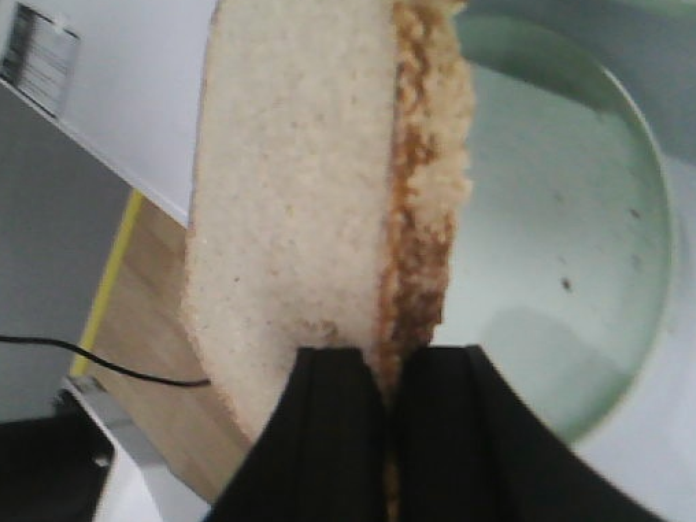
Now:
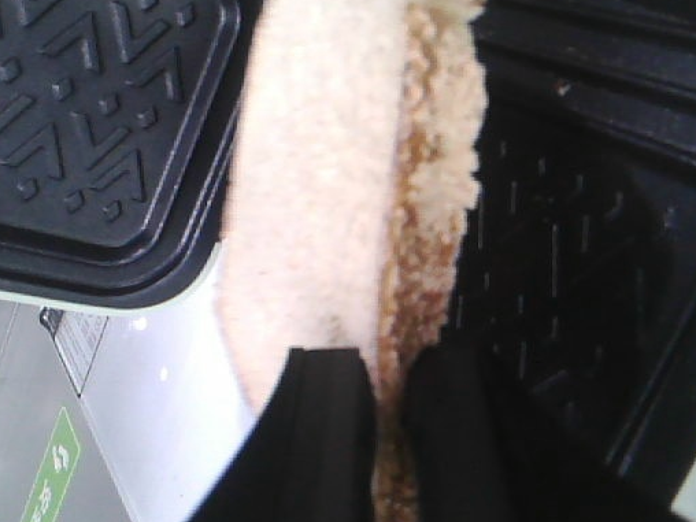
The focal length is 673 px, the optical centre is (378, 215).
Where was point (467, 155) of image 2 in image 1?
moved
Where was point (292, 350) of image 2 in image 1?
on the gripper
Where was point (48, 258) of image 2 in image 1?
out of view
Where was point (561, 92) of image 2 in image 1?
out of view
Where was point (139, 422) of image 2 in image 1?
[135, 107]
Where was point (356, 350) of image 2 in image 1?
moved
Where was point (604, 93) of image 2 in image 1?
out of view
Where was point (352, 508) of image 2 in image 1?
on the gripper
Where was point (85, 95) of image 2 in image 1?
out of view
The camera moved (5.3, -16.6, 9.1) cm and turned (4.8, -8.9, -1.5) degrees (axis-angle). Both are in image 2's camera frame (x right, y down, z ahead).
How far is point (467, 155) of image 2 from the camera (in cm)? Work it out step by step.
Match in image 1: it moved, so can't triangulate
Depth ≈ 12.1 cm
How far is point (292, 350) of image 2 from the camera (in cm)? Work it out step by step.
Match in image 1: it moves with the camera, so can't triangulate
Depth ≈ 11.1 cm
